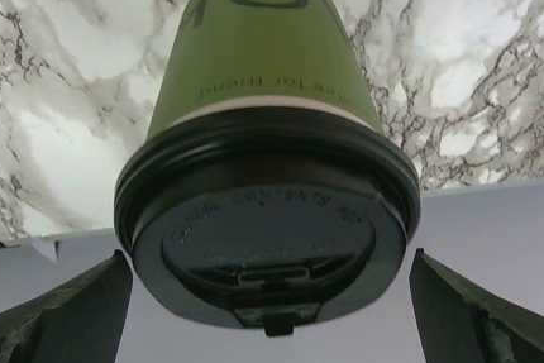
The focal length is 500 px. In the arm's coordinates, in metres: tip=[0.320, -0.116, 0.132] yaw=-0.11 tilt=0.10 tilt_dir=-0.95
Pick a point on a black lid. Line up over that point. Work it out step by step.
Black lid: pixel (266, 216)
Where the gripper would land: (267, 265)
Error right in the picture: about 0.001 m
Error up in the picture: about 0.027 m
Picture right, in the arm's axes = (cos(yaw), sin(yaw)) = (cos(-0.11), sin(-0.11)) = (0.994, -0.110)
Picture up, in the arm's axes = (-sin(yaw), cos(yaw)) = (0.110, 0.994)
Move = error right * picture right + error up * picture up = 0.001 * (0.994, -0.110) + 0.027 * (0.110, 0.994) = (0.004, 0.027) m
New position = tip + move = (0.320, -0.116) + (0.004, 0.027) = (0.324, -0.089) m
Length of the move = sqrt(0.004^2 + 0.027^2) = 0.027 m
Lined up to begin with (within 0.02 m)? 0.027 >= 0.02, so no
